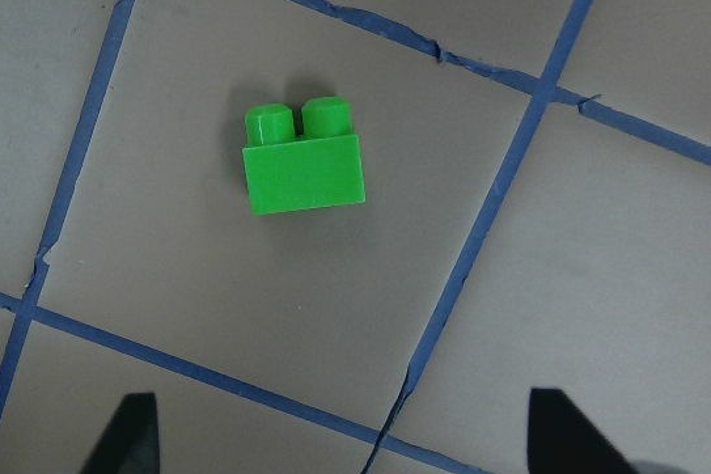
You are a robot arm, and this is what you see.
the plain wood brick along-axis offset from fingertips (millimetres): plain wood brick not visible
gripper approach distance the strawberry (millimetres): not in view
